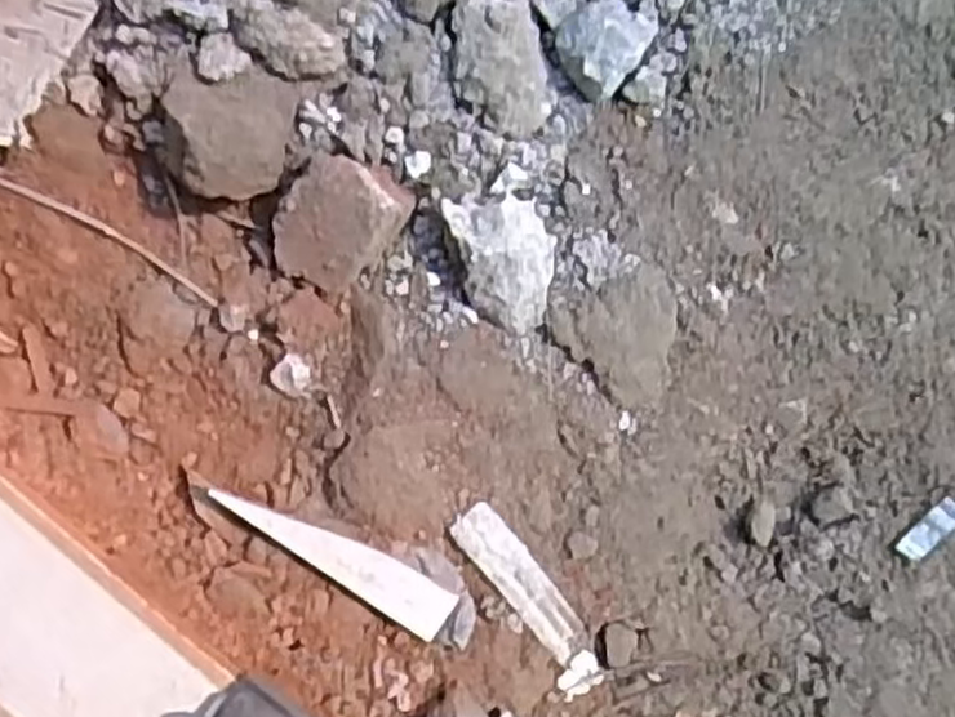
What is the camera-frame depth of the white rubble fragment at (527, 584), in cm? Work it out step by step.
Edges: (463, 513), (581, 650)
Physical span across the view ≈ 7.7 cm
Span in pixels = √((581 − 463)² + (650 − 513)²) = 181 px
Focal length ≈ 1020 px
Distance from the camera = focal length × physical span ÷ span in pixels = 1020 × 7.7 ÷ 181 = 43.4 cm
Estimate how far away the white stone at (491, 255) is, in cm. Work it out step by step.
Edges: (486, 200), (527, 334)
Physical span across the view ≈ 5.7 cm
Span in pixels = √((527 − 486)² + (334 − 200)²) = 140 px
Distance from the camera = focal length × physical span ÷ span in pixels = 1020 × 5.7 ÷ 140 = 41.5 cm
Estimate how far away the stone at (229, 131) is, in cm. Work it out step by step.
Edges: (160, 102), (298, 102)
Physical span across the view ≈ 5.7 cm
Span in pixels = 298 − 160 = 138 px
Distance from the camera = focal length × physical span ÷ span in pixels = 1020 × 5.7 ÷ 138 = 42.1 cm
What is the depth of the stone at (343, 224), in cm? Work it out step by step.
Edges: (376, 167), (294, 277)
Physical span across the view ≈ 5.8 cm
Span in pixels = √((376 − 294)² + (277 − 167)²) = 137 px
Distance from the camera = focal length × physical span ÷ span in pixels = 1020 × 5.8 ÷ 137 = 43.2 cm
